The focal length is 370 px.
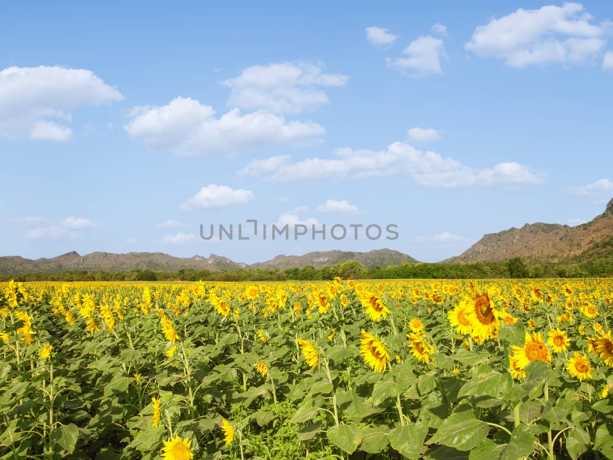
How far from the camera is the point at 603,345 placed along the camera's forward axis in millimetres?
3609

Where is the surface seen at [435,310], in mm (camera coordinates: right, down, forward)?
(2905, 1828, 8469)

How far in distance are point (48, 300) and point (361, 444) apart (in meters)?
13.2

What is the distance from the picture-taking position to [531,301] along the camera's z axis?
30.2ft

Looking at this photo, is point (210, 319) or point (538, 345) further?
point (210, 319)

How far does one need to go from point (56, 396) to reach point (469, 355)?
3602 millimetres

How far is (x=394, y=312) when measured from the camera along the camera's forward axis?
20.0 feet

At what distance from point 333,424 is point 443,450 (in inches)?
77.5

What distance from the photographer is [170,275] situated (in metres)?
65.7

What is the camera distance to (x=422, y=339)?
3247 mm

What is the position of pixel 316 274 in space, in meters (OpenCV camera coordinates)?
(1.65, 7.41, 60.92)

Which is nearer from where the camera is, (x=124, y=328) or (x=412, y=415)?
(x=412, y=415)

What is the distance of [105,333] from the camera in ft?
16.2

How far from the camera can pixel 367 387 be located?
3.36 metres

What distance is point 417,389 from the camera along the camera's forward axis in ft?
8.86

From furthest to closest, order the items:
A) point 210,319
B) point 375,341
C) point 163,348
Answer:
point 210,319 > point 163,348 > point 375,341

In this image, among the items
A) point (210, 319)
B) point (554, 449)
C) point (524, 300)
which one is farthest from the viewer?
point (524, 300)

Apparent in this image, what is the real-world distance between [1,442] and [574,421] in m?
4.35

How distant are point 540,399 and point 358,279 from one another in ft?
178

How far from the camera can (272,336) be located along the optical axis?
232 inches

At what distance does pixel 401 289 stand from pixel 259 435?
7.45m

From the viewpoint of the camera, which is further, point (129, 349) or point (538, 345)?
point (129, 349)

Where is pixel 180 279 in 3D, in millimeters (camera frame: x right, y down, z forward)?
(-21888, 8627, 64223)
